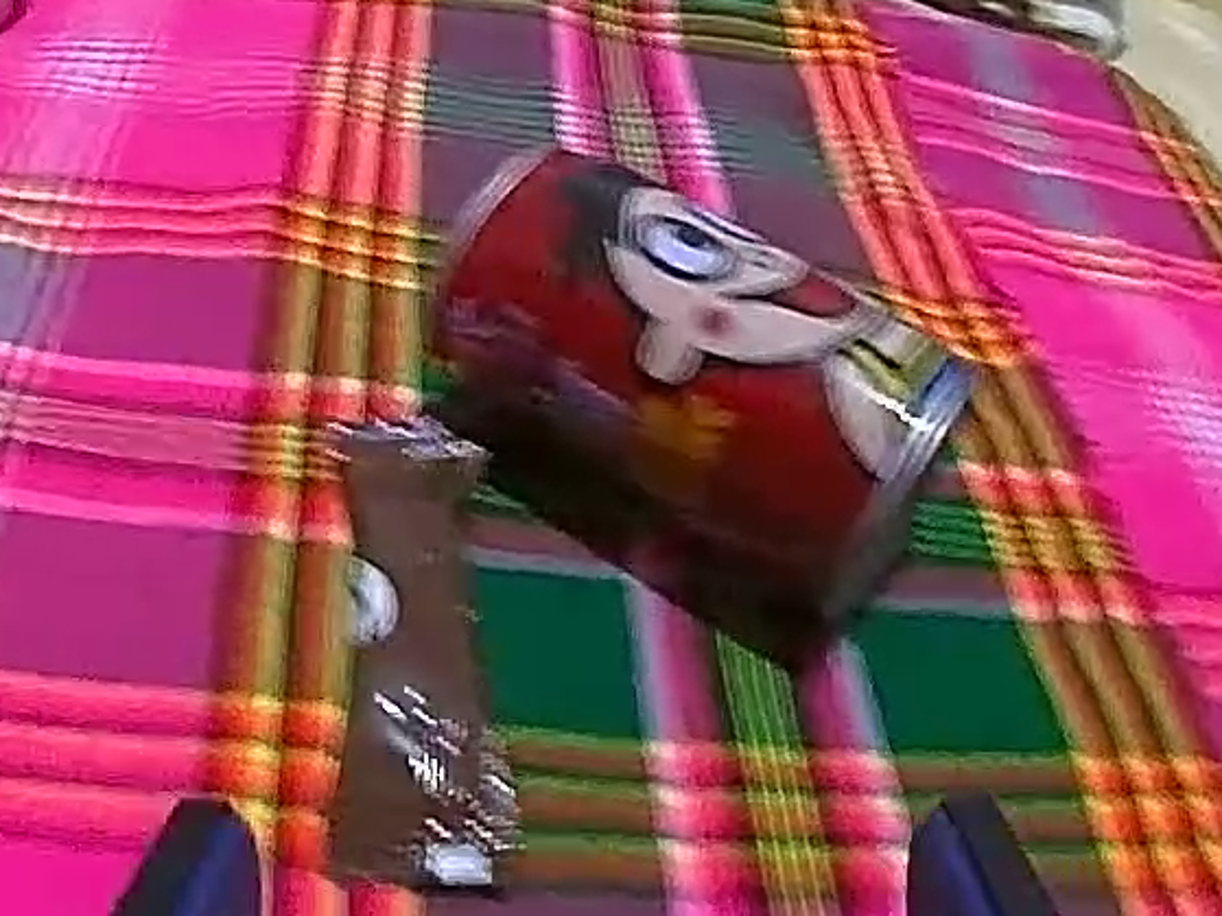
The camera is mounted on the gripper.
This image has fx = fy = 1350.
<question>Is it true that the brown wrapper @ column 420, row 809 is anywhere but the right half of the image?</question>
<answer>yes</answer>
<question>Were the photo reflected across its horizontal midline, where would the brown wrapper end up, left or right?</question>
<answer>left</answer>
